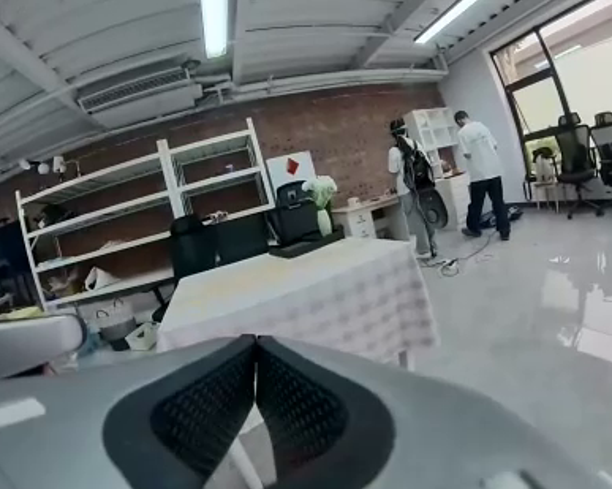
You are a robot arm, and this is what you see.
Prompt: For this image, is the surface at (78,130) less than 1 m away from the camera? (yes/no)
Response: No.

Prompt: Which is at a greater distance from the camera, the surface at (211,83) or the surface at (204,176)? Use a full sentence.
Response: Of the two, the surface at (211,83) and the surface at (204,176), the farther is the surface at (204,176).

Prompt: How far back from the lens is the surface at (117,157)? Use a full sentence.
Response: In camera coordinates, the surface at (117,157) has a depth of 2.34 m.

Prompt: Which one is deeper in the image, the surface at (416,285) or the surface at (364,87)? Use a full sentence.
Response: Of the two, the surface at (364,87) and the surface at (416,285), the farther is the surface at (364,87).

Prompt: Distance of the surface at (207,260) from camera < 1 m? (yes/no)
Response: No.

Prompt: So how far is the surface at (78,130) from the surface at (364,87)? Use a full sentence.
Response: The Euclidean distance from the surface at (78,130) to the surface at (364,87) measures 4.25 m.

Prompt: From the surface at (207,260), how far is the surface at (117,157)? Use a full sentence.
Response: The direct distance between the surface at (207,260) and the surface at (117,157) works out to 2.06 m.

